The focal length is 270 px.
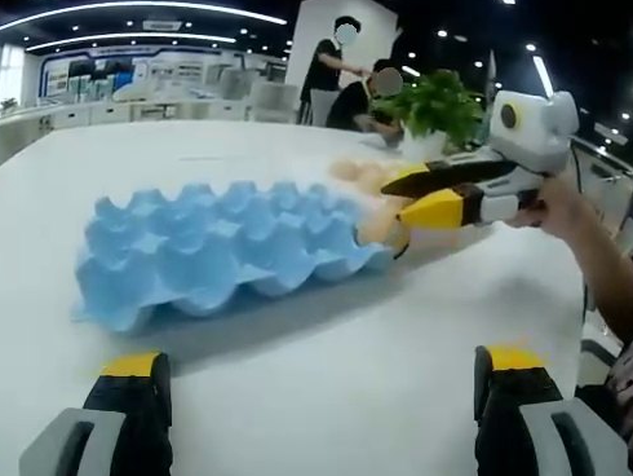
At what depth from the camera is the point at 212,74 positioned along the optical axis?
4665mm

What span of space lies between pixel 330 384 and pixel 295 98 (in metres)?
3.248

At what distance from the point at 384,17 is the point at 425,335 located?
166.09 inches

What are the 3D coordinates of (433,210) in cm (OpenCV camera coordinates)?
(8.5, -2.0, 18.6)

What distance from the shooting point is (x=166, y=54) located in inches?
164.89

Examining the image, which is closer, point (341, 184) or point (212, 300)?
point (212, 300)

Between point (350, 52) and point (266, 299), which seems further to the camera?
point (350, 52)

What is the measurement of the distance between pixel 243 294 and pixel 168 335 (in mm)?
59

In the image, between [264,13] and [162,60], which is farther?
[162,60]

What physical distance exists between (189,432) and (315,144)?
0.741 metres

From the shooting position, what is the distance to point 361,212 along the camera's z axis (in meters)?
0.252

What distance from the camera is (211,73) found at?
465.2 cm

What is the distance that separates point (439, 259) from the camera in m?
0.265

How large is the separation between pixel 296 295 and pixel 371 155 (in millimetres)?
642

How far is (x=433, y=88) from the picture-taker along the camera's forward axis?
0.710m

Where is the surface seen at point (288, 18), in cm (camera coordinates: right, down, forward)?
(-50.3, -391.9, 374.9)

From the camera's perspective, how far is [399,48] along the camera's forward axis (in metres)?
3.332

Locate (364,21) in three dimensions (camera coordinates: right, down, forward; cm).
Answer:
(65.0, -286.1, 276.2)

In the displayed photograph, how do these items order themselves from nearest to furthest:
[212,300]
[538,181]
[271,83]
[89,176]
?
1. [212,300]
2. [538,181]
3. [89,176]
4. [271,83]

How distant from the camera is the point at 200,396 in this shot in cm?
10.5

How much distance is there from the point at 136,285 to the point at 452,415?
0.186 m

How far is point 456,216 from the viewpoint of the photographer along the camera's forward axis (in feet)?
0.608

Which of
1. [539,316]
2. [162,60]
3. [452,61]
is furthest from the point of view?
[162,60]
